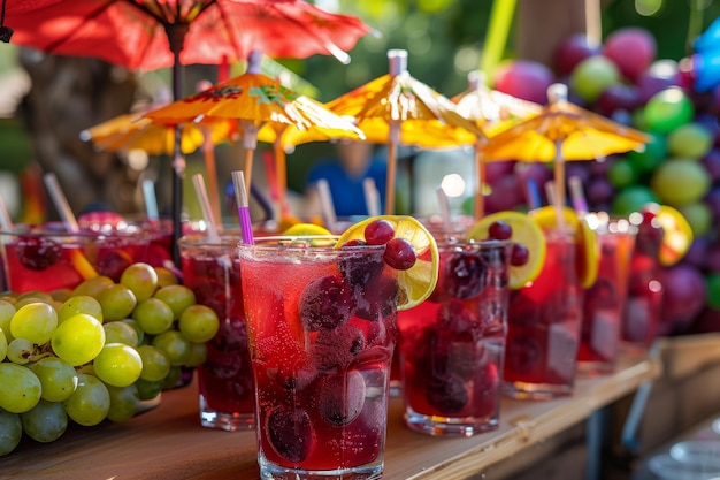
The range from the camera to the spot at pixel 365,382 is 629mm.
In terms of distance to the camera, between the spot at pixel 396,111 and the lemon slice garnish located at 423,252 the larger belongs to the spot at pixel 396,111.
Looking through the camera, the orange cocktail umbrella located at 250,107 is about 713mm away.
Relative to the camera, the purple drinking straw located at 243,207 sits at a depth of 669mm.
From the orange cocktail umbrella located at 250,107 to the lemon slice garnish located at 423,252 it is 144mm.
Comparing the red fruit punch drink located at 458,342 and the purple grape located at 290,433, the smaller distance from the camera belongs to the purple grape.
